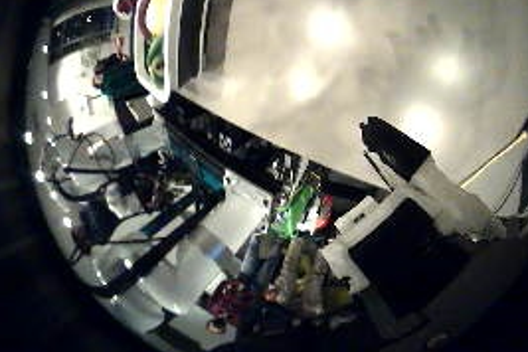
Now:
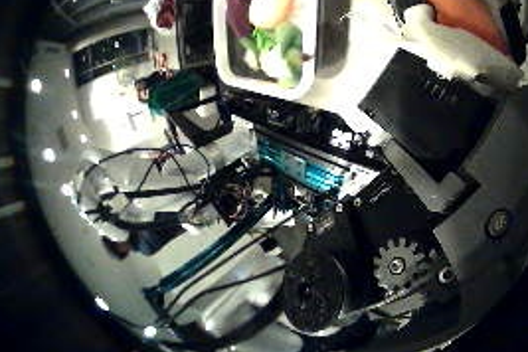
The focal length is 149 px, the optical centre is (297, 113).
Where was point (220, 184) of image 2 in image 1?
[134, 173]
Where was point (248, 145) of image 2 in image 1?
[161, 139]
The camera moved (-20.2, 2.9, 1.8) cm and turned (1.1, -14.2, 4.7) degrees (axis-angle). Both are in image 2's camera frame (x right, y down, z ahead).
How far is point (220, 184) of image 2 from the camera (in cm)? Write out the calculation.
Same point in image 1: (134, 173)
Lens distortion: too large to triangulate
Estimated depth ≈ 36.1 cm
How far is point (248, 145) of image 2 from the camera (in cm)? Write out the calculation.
Same point in image 1: (161, 139)
Lens distortion: too large to triangulate
Estimated depth ≈ 51.7 cm
